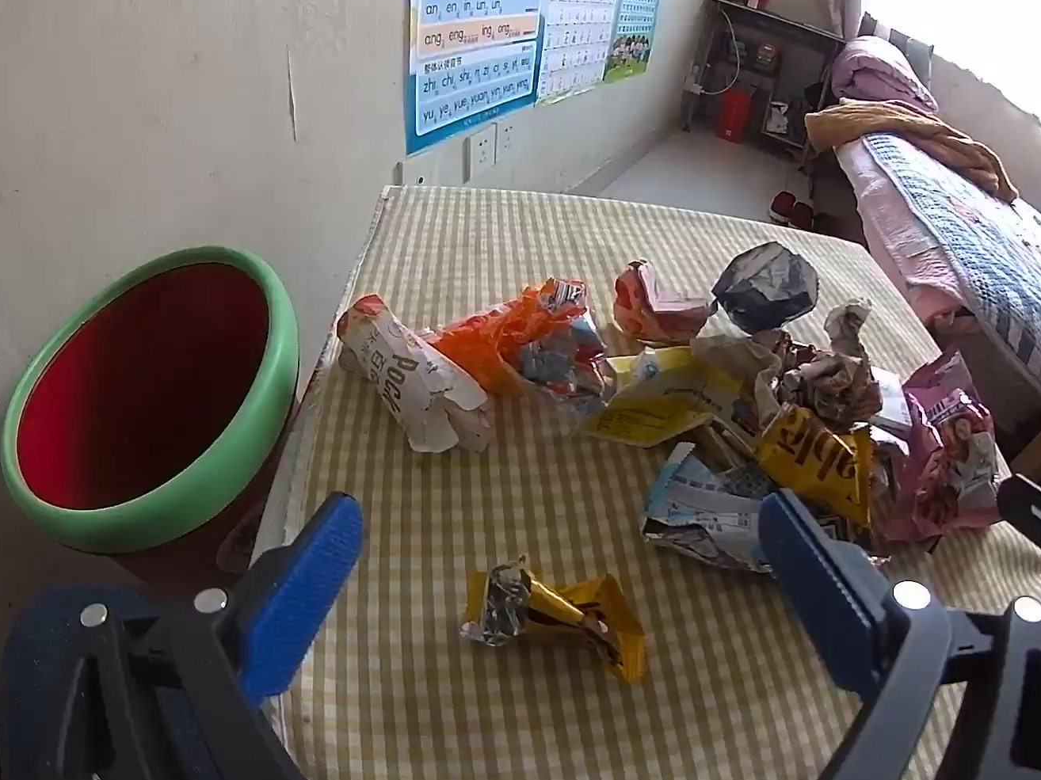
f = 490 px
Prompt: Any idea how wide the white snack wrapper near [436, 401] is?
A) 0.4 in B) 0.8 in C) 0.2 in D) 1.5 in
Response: D) 1.5 in

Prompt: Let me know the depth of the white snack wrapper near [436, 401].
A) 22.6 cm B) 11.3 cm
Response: A) 22.6 cm

